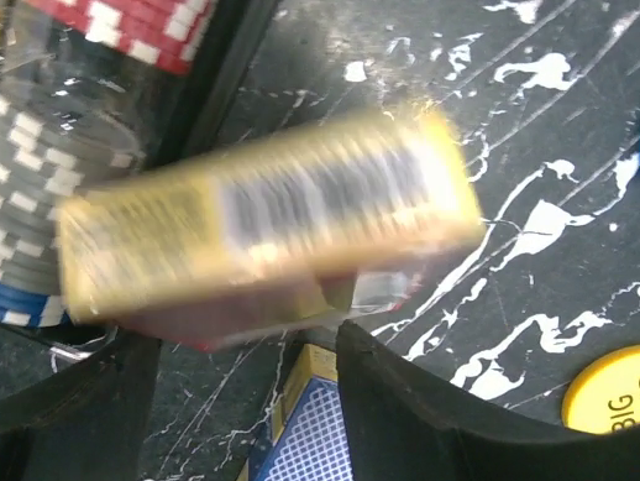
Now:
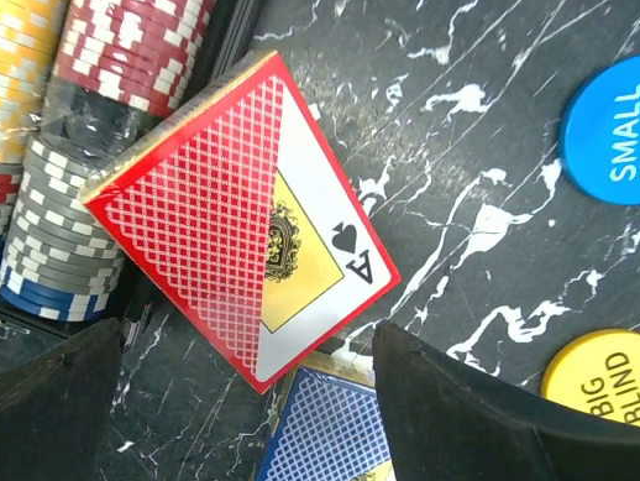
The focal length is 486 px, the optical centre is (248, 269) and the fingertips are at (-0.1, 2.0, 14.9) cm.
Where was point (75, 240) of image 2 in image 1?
[51, 231]
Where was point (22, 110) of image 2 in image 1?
out of view
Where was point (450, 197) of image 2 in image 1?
[504, 189]
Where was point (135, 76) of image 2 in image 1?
[139, 12]
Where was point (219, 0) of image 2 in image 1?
out of view
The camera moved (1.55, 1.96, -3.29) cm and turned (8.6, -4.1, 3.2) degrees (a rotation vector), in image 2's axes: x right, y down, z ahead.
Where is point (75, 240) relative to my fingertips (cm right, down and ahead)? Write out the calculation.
Match in image 1: (51, 231)
Lens distortion: small
Corrected for the turn = (51, 231) rotated by (-8.6, 4.1, -3.2) degrees = (91, 314)
Parallax in y = 314 − 240 = 74 px
Pixels from centre = 314 − 269 = 45 px
Depth = (focal length × move down − pixels from centre × move ahead) / parallax = (486 × 1.96 − 45 × (-3.29)) / 74 = (952.56 − (-148.05)) / 74 = 1100.61 / 74 = 14.9 cm
Right of the camera = (x − centre x) × depth / focal length = (75 − 248) × 14.9 / 486 = -5.3 cm
Down from the camera = (y − centre y) × depth / focal length = (240 − 269) × 14.9 / 486 = -0.9 cm
Offset = (right, down, depth) − fingertips = (-5.3, -0.9, 14.9) − (-0.1, 2.0, 14.9) = (-5.2, -2.9, 0.0) cm
Between the fingers? no
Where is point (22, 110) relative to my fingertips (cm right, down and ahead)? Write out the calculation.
Match in image 1: out of view, so can't triangulate
Depth by eye ≈ 15.3 cm
Right of the camera = (x − centre x) × depth / focal length = (22 − 248) × 15.3 / 486 = -7.1 cm
Down from the camera = (y − centre y) × depth / focal length = (110 − 269) × 15.3 / 486 = -5.0 cm
Offset = (right, down, depth) − fingertips = (-7.1, -5.0, 15.3) − (-0.1, 2.0, 14.9) = (-7.0, -7.0, 0.4) cm
Between the fingers? no
